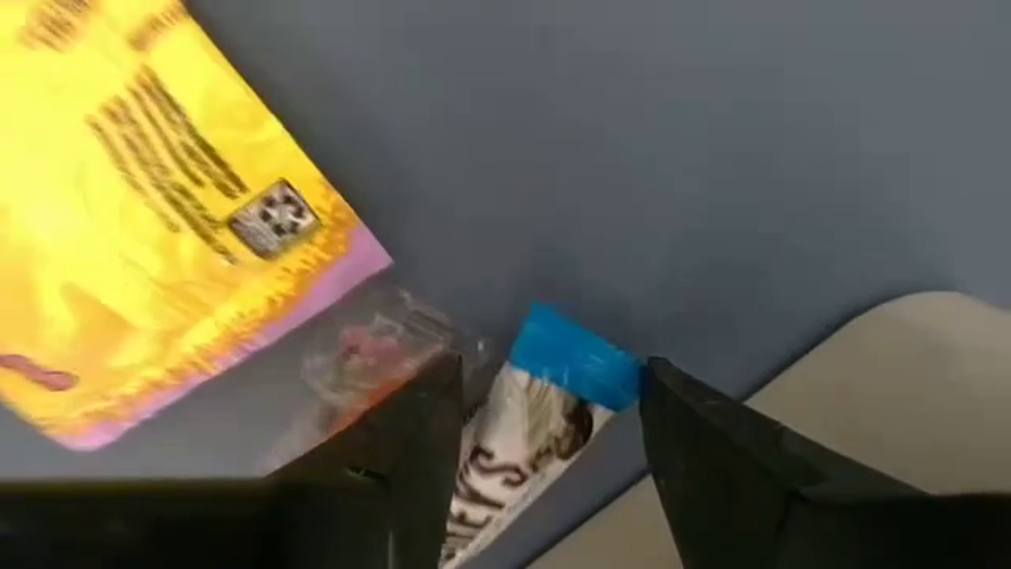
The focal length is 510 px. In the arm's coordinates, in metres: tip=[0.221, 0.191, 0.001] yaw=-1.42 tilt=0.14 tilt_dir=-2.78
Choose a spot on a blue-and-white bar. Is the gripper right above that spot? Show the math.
Blue-and-white bar: at (529, 427)
Spot straight below the gripper: (558, 374)
Offset right in the picture ≈ -0.007 m
Offset up in the picture ≈ -0.004 m
Picture right, in the arm's axes = (cos(yaw), sin(yaw)) = (cos(-1.42), sin(-1.42)) = (0.150, -0.989)
Picture up, in the arm's axes = (-sin(yaw), cos(yaw)) = (0.989, 0.150)
Move = offset right · picture right + offset up · picture up = -0.007 · (0.150, -0.989) + (-0.004) · (0.989, 0.150) = (-0.005, 0.006) m
Goal = tip + move = (0.221, 0.191) + (-0.005, 0.006) = (0.216, 0.197) m
Length of the move = √((-0.005)² + 0.006²) = 0.008 m
Lined up (within 0.02 m)? 0.008 < 0.02, so yes
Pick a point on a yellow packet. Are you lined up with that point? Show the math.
Yellow packet: at (158, 206)
Spot straight below the gripper: (558, 374)
Offset right in the picture ≈ -0.068 m
Offset up in the picture ≈ 0.041 m
Picture right, in the arm's axes = (cos(yaw), sin(yaw)) = (cos(-1.42), sin(-1.42)) = (0.150, -0.989)
Picture up, in the arm's axes = (-sin(yaw), cos(yaw)) = (0.989, 0.150)
Move = offset right · picture right + offset up · picture up = -0.068 · (0.150, -0.989) + 0.041 · (0.989, 0.150) = (0.030, 0.073) m
Goal = tip + move = (0.221, 0.191) + (0.030, 0.073) = (0.251, 0.264) m
Length of the move = √(0.030² + 0.073²) = 0.079 m
Lined up (within 0.02 m)? 0.079 ≥ 0.02, so no
